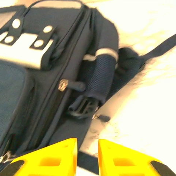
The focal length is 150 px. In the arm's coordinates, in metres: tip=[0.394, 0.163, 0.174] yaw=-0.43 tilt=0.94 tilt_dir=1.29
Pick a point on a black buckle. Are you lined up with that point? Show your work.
Black buckle: at (83, 107)
Spot straight below the gripper: (109, 159)
Offset right in the image ≈ -0.026 m
Offset up in the image ≈ 0.065 m
Image right, in the arm's axes = (cos(yaw), sin(yaw)) = (cos(-0.43), sin(-0.43)) = (0.909, -0.417)
Image up, in the arm's axes = (-sin(yaw), cos(yaw)) = (0.417, 0.909)
Move = offset right × image right + offset up × image up = -0.026 × (0.909, -0.417) + 0.065 × (0.417, 0.909) = (0.003, 0.070) m
New position = tip + move = (0.394, 0.163) + (0.003, 0.070) = (0.397, 0.233) m
Distance to move = √(0.003² + 0.070²) = 0.070 m
Lined up (within 0.02 m)? 0.070 ≥ 0.02, so no
